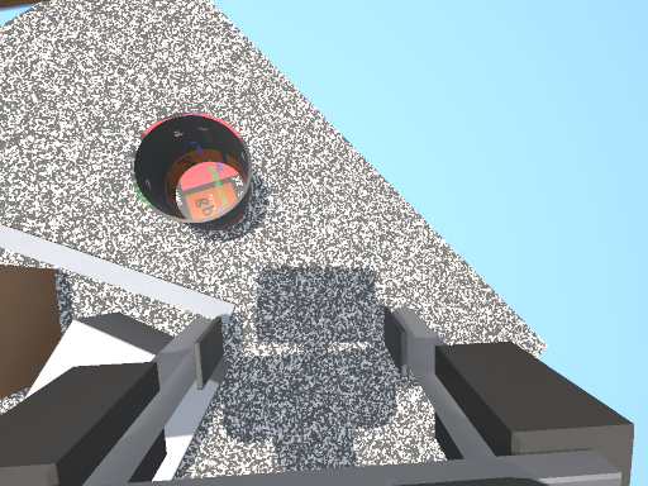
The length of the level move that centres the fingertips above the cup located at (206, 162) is 93 millimeters.
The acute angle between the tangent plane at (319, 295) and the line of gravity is 90 deg.
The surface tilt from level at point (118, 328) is 90 deg.
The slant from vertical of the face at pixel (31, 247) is 90 deg.
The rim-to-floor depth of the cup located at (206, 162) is 45 millimeters.
